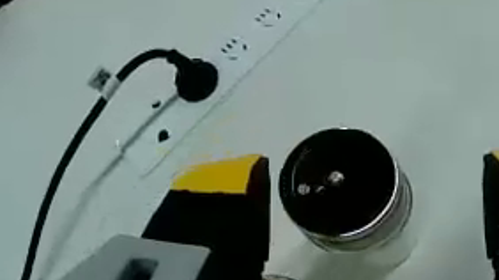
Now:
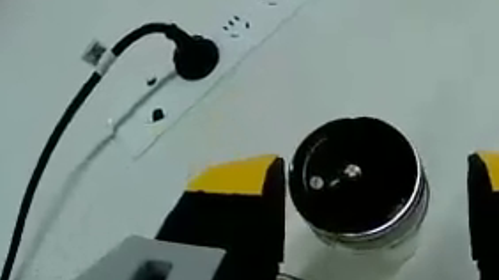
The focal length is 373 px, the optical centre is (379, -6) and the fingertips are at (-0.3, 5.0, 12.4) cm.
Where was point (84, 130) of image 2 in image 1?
[93, 151]
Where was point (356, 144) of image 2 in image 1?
[338, 153]
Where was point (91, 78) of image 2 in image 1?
[97, 103]
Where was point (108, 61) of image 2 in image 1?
[113, 86]
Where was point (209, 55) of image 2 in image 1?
[209, 77]
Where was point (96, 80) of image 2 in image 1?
[102, 105]
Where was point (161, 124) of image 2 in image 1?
[166, 145]
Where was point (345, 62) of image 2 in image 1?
[338, 78]
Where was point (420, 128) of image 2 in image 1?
[410, 137]
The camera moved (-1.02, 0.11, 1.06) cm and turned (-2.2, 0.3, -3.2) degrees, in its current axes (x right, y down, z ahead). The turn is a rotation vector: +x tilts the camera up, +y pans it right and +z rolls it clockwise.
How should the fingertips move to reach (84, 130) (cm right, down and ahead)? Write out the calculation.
Same point in image 1: (93, 151)
Lens distortion: too large to triangulate
Depth by eye ≈ 21.1 cm
Right of the camera ≈ -23.5 cm
Down from the camera ≈ 10.8 cm
Offset = (right, down, depth) − fingertips = (-23.5, 10.8, 21.1) − (-0.3, 5.0, 12.4) = (-23.2, 5.8, 8.7) cm
Is that point where the fingertips would close? no
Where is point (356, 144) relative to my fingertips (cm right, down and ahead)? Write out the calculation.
Same point in image 1: (338, 153)
Lens distortion: significant, but it mostly cancels in the depth
Corrected for the turn = (338, 153) rotated by (2.2, -0.3, 3.2) degrees = (328, 134)
Shift in x = 328 − 356 = -28 px
Pixels from centre = 328 − 379 = -51 px
Depth = (focal length × move right − pixels from centre × move ahead) / shift = (373 × (-1.02) − (-51) × 1.06) / (-28) = (-380.46 − (-54.06)) / (-28) = -326.4 / (-28) = 11.7 cm
Right of the camera ≈ -0.8 cm
Down from the camera ≈ 5.0 cm
Offset = (right, down, depth) − fingertips = (-0.8, 5.0, 11.7) − (-0.3, 5.0, 12.4) = (-0.5, 0.0, -0.7) cm
Is that point where the fingertips would close? yes
